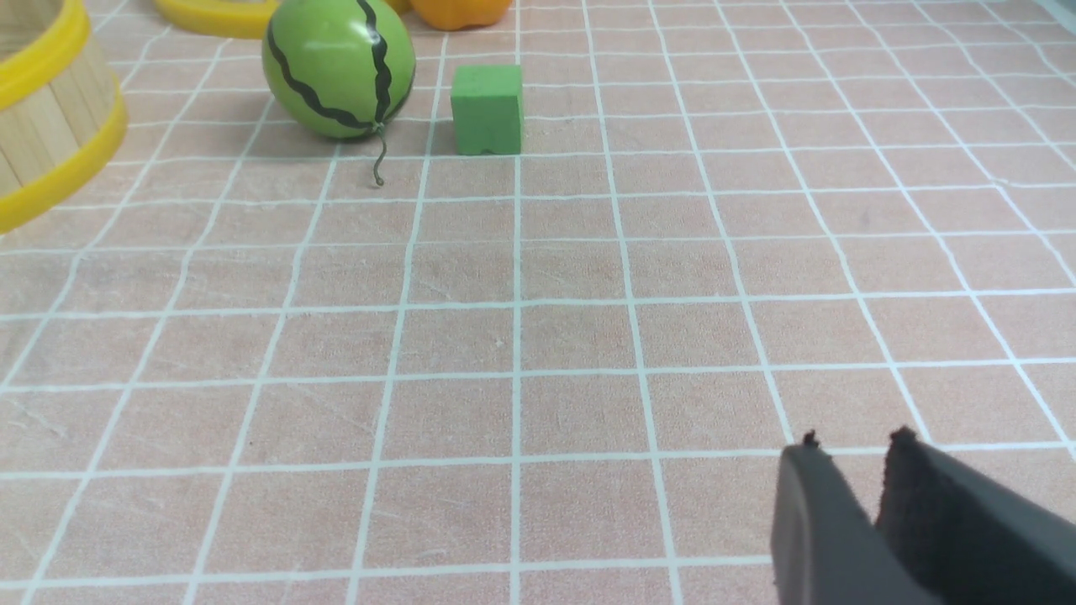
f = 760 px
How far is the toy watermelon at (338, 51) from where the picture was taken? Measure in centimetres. 37.5 cm
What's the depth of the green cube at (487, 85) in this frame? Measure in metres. 0.400 m
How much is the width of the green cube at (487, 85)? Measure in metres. 0.036 m
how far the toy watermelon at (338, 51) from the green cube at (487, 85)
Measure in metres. 0.076 m
